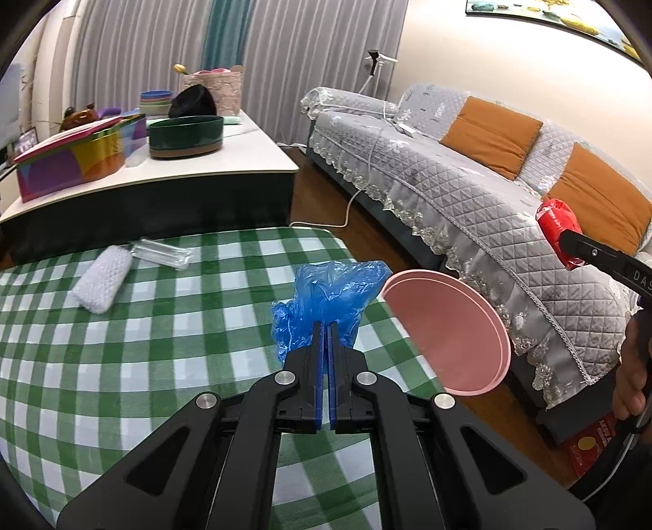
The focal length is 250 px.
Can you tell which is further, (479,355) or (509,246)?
(509,246)

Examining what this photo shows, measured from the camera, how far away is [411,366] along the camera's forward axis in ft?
0.78

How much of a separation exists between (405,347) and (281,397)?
216 mm

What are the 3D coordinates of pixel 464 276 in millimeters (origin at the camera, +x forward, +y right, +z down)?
(643, 398, 30)

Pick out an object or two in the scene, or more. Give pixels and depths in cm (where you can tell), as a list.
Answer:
- green checked tablecloth (122, 347): 18.3 cm
- red bag (556, 226)
- bin (448, 326): 46.1 cm
- grey sofa (469, 183): 60.9 cm
- crumpled blue plastic bag (326, 293): 12.2 cm
- clear plastic wrapper (163, 252)

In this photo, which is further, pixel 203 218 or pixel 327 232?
pixel 327 232

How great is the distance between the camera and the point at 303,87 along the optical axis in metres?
1.77

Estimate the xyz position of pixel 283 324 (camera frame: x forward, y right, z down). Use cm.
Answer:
(13.4, -2.4, 3.2)

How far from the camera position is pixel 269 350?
228mm

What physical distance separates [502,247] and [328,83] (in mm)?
2074

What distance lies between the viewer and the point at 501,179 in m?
0.80

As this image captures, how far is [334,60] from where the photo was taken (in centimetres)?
166.5

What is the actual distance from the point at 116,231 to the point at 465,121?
1.52m

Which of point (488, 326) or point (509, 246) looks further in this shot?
point (509, 246)

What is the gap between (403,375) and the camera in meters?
0.23

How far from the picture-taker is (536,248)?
44.4cm

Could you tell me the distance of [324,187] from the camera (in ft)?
4.57

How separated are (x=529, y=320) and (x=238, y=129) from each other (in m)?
0.90
